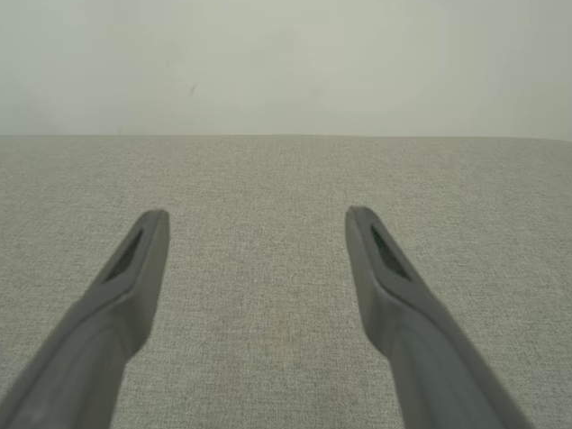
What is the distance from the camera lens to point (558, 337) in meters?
0.252

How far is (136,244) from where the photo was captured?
96mm

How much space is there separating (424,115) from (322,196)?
1.197ft

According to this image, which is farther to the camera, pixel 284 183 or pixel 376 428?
pixel 284 183

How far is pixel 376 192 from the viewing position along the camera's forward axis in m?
0.368

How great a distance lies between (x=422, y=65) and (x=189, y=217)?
438 millimetres

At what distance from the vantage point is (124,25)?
578mm

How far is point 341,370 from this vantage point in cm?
23.2

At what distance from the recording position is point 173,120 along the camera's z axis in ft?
2.154

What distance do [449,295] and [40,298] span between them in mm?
245

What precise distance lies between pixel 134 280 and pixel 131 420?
155mm

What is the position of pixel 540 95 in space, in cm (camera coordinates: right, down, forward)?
(36.7, -17.1, 63.2)

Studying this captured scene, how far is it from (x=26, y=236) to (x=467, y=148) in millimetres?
410

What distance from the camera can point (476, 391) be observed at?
0.214 ft

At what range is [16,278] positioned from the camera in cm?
27.3

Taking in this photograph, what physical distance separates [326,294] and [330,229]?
0.204 feet

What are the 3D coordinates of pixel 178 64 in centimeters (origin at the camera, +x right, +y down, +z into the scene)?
(-15.3, -21.4, 60.8)

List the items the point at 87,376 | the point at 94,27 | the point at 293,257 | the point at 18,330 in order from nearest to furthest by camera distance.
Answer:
the point at 87,376 → the point at 18,330 → the point at 293,257 → the point at 94,27

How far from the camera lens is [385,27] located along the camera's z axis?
57.9 cm

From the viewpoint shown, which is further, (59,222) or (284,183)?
(284,183)

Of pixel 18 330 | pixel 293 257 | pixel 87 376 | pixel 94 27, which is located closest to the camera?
pixel 87 376

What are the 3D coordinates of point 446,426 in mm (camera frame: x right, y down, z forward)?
(22, 29, 64)

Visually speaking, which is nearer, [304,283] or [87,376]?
[87,376]
